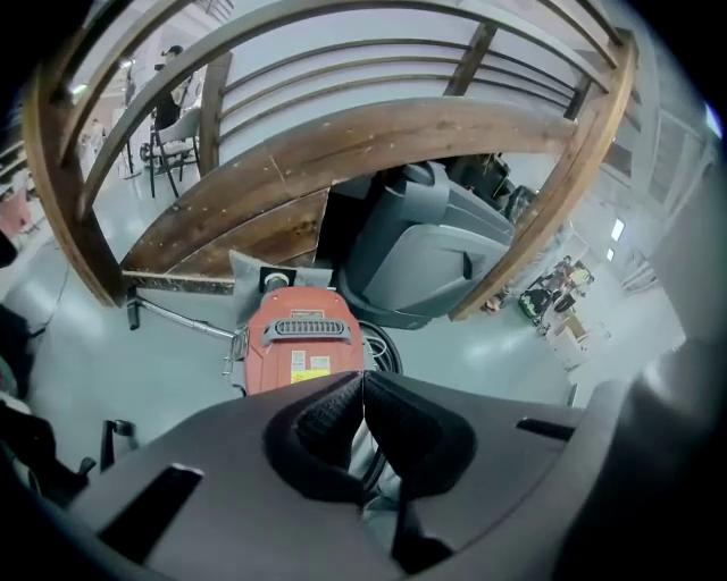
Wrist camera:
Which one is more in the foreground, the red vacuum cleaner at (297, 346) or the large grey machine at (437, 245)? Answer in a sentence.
Between the red vacuum cleaner at (297, 346) and the large grey machine at (437, 245), the lens is nearest to the red vacuum cleaner.
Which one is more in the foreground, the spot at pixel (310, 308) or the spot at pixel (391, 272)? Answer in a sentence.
Between the spot at pixel (310, 308) and the spot at pixel (391, 272), the lens is nearest to the spot at pixel (310, 308).
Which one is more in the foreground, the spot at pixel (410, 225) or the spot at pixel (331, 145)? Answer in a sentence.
Between the spot at pixel (410, 225) and the spot at pixel (331, 145), the lens is nearest to the spot at pixel (331, 145).
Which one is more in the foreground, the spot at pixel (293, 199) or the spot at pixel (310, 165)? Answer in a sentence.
Between the spot at pixel (293, 199) and the spot at pixel (310, 165), the lens is nearest to the spot at pixel (310, 165).
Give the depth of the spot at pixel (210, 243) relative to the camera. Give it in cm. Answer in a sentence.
The z-distance from the camera to the spot at pixel (210, 243) is 51.7 cm.
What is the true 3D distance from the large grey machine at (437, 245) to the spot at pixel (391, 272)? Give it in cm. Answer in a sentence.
The actual distance between the large grey machine at (437, 245) and the spot at pixel (391, 272) is close to 19.6 cm.
